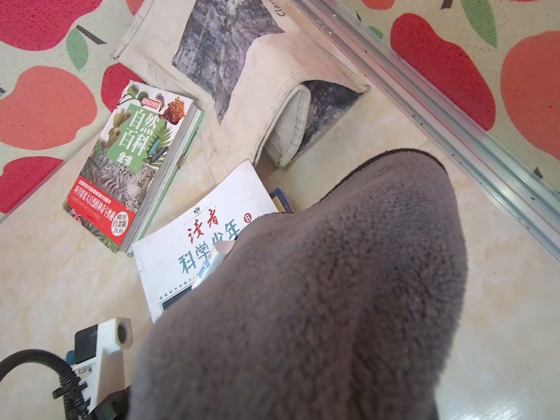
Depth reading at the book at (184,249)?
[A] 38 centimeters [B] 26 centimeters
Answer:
A
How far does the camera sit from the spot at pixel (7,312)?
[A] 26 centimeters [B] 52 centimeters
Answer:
B
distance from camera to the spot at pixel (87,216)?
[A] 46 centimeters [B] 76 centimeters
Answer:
A
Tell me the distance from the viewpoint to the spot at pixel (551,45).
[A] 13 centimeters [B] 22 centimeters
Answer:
B
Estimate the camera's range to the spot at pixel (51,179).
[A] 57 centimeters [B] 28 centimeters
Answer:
A
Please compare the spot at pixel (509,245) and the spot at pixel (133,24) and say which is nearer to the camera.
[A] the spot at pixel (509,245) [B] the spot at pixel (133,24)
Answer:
A
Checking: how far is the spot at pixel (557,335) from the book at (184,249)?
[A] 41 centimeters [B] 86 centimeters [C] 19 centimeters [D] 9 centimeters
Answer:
A
